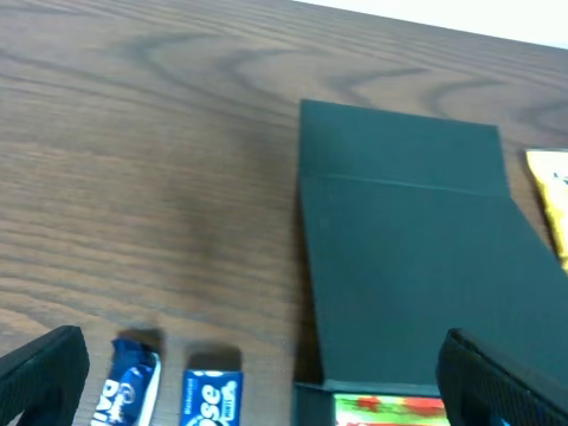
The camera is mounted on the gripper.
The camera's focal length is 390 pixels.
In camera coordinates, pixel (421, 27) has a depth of 42.6 cm.
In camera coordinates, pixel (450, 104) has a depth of 39.3 cm.
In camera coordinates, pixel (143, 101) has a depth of 32.8 cm.
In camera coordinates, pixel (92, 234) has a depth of 28.0 cm.
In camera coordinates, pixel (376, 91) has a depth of 38.2 cm.
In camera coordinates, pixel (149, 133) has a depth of 31.9 cm.
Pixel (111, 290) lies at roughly 26.9 cm from the camera.
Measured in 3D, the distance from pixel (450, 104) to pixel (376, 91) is 7.7 cm.
